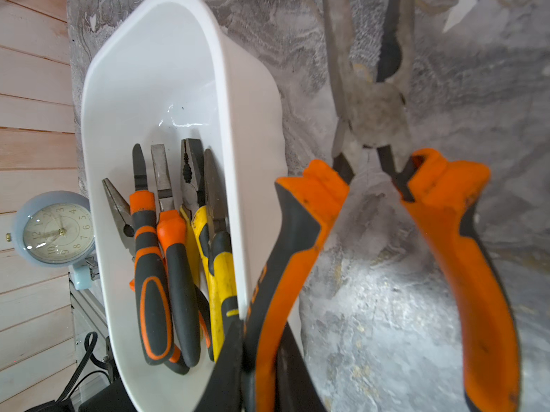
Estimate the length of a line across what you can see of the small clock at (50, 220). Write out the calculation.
Actual size: about 8.2 cm
Edges: (46, 193), (57, 266)
Size in the image = sqrt((57 - 46)^2 + (266 - 193)^2) = 74 px
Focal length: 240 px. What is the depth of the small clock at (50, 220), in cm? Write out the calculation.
Distance from the camera = focal length * actual size / size in the image = 240 * 8.2 / 74 = 26.6 cm
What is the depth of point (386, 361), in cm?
12.9
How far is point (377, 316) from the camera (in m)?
0.13
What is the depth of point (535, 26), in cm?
8.4
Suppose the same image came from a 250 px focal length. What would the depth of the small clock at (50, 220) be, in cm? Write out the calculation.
Distance from the camera = focal length * actual size / size in the image = 250 * 8.2 / 74 = 27.7 cm
